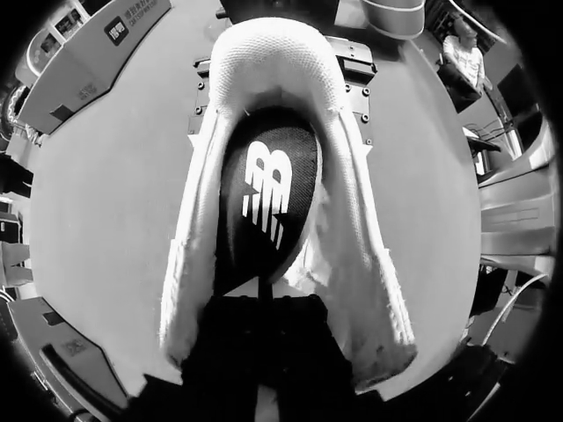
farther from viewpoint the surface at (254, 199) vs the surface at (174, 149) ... surface at (174, 149)
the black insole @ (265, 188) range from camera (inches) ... 4
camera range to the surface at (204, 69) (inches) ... 4
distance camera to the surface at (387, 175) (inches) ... 6
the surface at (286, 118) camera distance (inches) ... 4
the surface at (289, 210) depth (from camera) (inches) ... 4
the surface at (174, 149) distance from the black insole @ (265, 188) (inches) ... 5
